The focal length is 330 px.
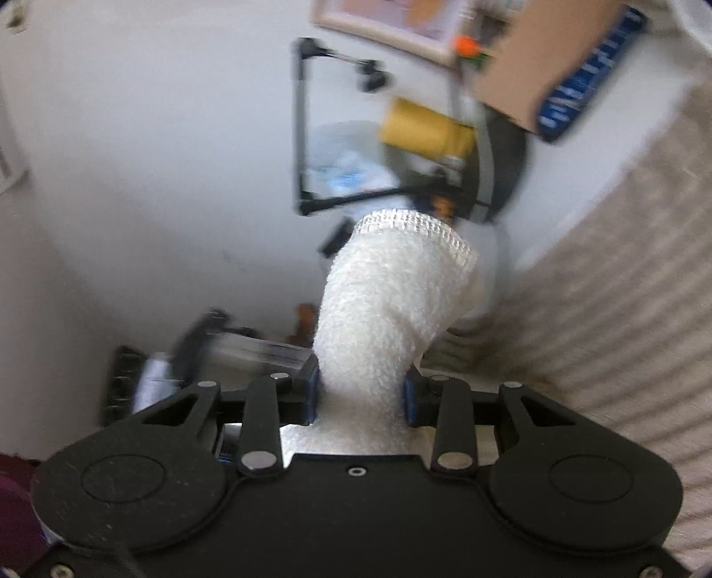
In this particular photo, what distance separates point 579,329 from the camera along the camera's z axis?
0.670 feet

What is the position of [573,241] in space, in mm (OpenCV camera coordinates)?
(180, -40, 232)

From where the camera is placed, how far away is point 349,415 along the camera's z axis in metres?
0.101

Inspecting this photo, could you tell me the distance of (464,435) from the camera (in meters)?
0.065

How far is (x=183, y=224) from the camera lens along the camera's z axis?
89.8cm

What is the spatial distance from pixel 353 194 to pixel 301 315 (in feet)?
2.385

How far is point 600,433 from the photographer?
0.056 m

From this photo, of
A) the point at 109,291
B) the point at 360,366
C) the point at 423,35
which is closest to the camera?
the point at 360,366

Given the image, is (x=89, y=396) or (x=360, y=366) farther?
(x=89, y=396)

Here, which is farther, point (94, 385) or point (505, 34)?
point (94, 385)

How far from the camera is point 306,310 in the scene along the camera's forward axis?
1.111 meters

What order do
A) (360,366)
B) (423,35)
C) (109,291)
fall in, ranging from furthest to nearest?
(109,291) → (423,35) → (360,366)

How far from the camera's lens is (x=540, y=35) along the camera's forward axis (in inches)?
8.70

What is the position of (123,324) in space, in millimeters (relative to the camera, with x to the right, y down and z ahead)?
(-1608, 241, 1851)

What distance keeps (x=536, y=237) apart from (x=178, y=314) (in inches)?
62.62

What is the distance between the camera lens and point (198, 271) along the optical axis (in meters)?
1.100

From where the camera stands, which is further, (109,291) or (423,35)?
(109,291)

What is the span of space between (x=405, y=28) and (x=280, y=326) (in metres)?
1.156

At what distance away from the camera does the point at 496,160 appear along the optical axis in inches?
14.07

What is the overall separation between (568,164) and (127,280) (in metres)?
1.673

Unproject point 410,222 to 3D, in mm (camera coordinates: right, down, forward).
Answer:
(22, -29, 137)

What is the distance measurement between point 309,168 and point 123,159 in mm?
666

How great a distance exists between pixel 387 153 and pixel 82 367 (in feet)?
8.407
